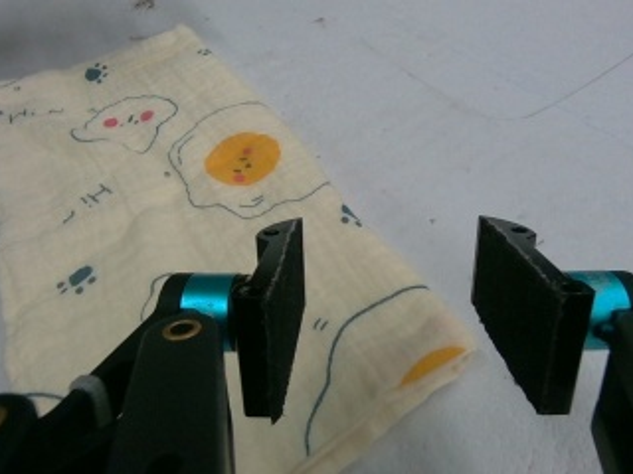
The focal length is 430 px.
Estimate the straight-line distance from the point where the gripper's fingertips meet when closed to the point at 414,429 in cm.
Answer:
6.0

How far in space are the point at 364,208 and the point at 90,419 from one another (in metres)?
0.144

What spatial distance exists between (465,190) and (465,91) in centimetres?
7.4

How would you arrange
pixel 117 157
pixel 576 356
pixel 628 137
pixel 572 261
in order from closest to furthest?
pixel 576 356 < pixel 572 261 < pixel 628 137 < pixel 117 157

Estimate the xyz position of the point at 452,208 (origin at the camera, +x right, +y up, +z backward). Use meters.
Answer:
(0.059, 0.012, -0.184)

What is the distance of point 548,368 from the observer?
71 millimetres

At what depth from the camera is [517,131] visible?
0.678 ft

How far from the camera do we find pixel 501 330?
0.088 m

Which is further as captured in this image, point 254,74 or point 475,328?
point 254,74

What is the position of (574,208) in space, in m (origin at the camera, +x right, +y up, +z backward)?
(0.109, 0.012, -0.174)

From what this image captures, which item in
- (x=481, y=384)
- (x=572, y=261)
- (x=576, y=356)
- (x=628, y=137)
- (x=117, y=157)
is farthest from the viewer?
(x=117, y=157)

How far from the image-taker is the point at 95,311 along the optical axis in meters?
0.180

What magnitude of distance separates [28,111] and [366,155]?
21.9 centimetres

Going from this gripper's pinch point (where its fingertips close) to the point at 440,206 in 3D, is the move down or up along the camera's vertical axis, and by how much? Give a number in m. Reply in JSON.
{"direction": "up", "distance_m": 0.020}

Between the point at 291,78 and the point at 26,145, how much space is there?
158 mm

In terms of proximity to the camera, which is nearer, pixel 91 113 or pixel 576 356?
pixel 576 356

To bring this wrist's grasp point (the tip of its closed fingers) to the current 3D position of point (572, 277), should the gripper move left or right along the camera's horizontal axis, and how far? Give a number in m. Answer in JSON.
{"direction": "right", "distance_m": 0.029}

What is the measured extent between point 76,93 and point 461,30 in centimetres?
25.1

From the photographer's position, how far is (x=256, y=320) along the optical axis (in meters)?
0.073

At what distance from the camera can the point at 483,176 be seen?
0.192 meters

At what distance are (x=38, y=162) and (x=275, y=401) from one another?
0.234 meters

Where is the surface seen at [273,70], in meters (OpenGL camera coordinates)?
(-0.026, 0.104, -0.270)

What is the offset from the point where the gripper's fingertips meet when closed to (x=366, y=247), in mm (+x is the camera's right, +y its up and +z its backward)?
(5, 2, -66)

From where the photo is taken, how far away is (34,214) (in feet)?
0.723

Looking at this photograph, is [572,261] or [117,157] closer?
[572,261]

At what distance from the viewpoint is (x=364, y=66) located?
0.850 ft

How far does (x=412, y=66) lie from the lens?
25.2 centimetres
